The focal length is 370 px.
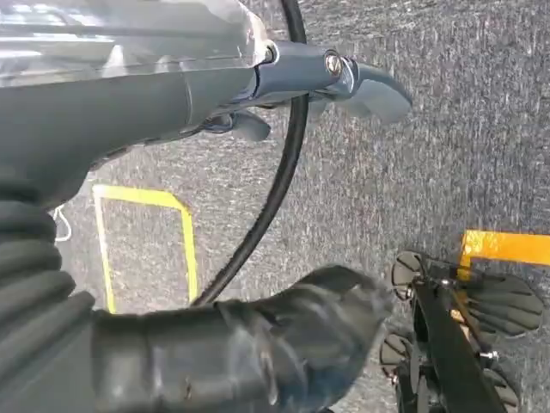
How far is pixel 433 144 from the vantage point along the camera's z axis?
0.530m

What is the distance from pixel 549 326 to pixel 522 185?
20.0 centimetres

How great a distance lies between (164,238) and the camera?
1072mm

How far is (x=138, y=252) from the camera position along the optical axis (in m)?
1.175

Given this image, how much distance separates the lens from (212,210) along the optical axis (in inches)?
36.14

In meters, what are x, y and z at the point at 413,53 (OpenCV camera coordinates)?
(0.205, -0.226, 0.524)

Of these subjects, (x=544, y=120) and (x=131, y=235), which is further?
(x=131, y=235)

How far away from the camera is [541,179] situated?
0.445 m

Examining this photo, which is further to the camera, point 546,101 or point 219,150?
point 219,150

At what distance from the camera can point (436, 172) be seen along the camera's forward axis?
0.535 meters

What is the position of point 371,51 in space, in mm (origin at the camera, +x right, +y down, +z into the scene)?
(153, -245, 567)

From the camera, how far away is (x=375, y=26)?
0.556 m

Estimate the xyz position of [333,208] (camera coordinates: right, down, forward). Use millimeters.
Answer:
(107, 4, 666)

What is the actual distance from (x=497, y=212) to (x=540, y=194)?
0.059m

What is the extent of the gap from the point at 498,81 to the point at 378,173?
8.56 inches

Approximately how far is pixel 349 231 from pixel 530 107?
1.109 ft

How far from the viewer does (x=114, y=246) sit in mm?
1260

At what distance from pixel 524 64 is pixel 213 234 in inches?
28.60

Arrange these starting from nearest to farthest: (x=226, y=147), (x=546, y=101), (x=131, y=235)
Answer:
(x=546, y=101)
(x=226, y=147)
(x=131, y=235)

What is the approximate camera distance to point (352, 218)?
0.643m

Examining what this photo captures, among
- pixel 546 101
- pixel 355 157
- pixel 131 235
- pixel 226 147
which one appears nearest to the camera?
pixel 546 101

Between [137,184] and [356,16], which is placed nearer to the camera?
[356,16]

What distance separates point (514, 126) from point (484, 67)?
90 millimetres
